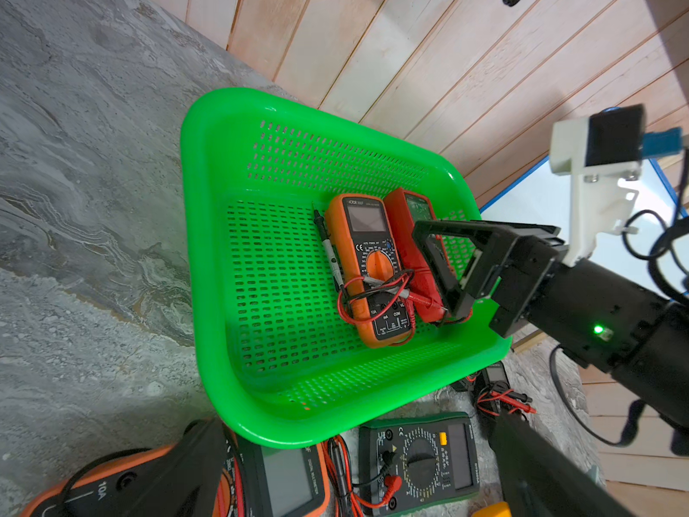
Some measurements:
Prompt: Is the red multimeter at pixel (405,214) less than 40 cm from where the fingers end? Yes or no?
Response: yes

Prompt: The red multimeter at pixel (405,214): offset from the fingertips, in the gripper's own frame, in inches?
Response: 2.4 in to the right, 1.1 in down, 11.8 in forward

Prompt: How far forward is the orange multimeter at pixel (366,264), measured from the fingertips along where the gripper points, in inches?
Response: 8.9 in

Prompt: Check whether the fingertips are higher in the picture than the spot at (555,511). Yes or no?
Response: yes

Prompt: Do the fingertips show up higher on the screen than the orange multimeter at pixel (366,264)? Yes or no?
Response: no

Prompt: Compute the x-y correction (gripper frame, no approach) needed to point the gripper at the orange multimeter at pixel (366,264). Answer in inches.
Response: 0.3 in to the right, 2.3 in down

